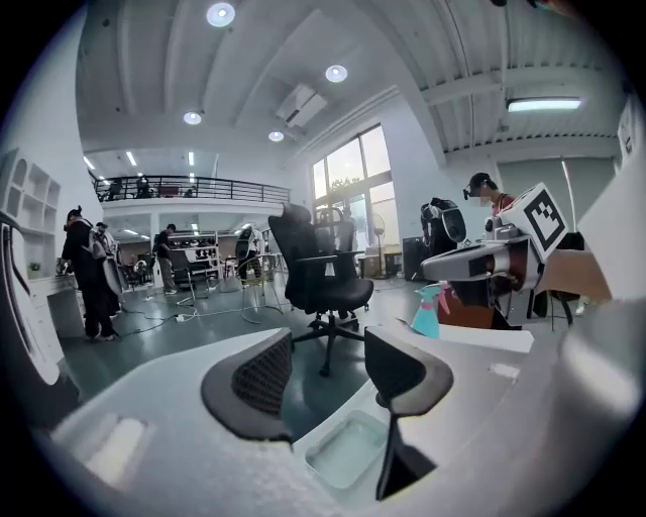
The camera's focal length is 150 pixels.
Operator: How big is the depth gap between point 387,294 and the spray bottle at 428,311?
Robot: Around 199cm deeper.
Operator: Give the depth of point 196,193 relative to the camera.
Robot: The camera is 390cm from point 196,193.
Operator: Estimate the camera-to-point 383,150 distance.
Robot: Maybe 371cm.
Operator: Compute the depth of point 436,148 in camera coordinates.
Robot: Somewhere near 210cm.
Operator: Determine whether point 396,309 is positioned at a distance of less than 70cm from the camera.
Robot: no
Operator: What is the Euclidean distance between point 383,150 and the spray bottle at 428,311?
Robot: It's about 477cm.
